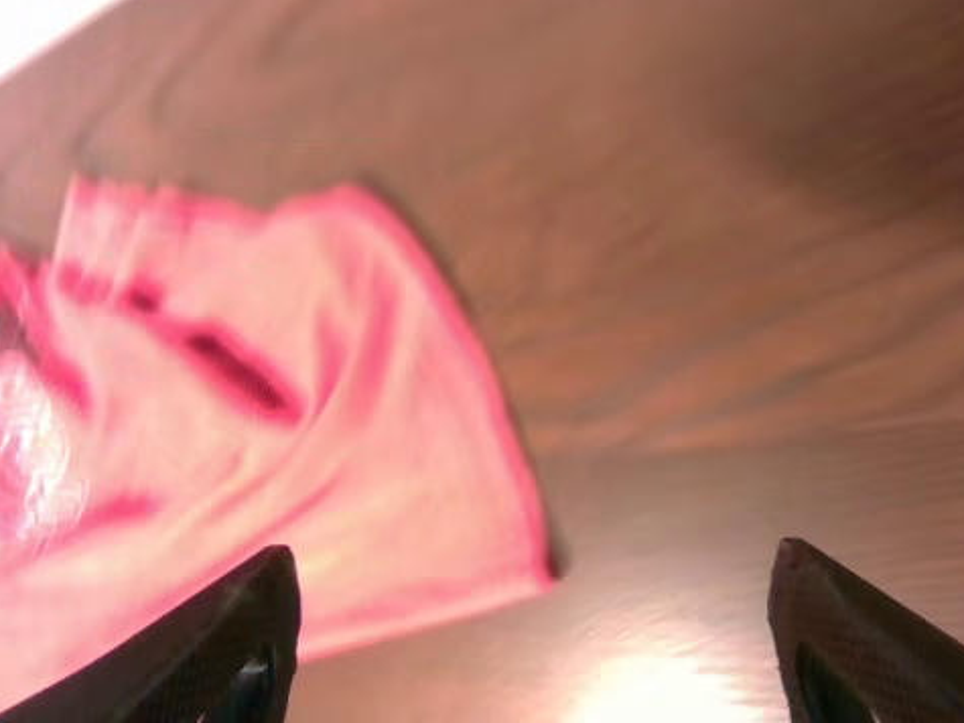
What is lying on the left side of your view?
A crumpled pink cloth
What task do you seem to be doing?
Probably picking up or folding fabric
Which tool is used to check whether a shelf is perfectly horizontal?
A spirit level
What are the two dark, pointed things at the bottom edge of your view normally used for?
They are gripper fingers, used for grasping and holding objects.
In order to align with the blurred shirt at (234, 439), should the arm translate left or right?
Left.
